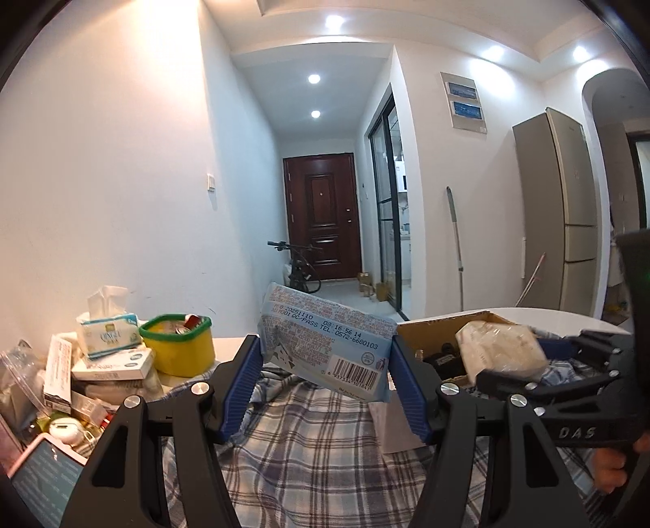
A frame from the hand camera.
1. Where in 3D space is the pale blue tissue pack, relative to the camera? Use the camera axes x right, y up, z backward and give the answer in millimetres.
(0, -34, -107)
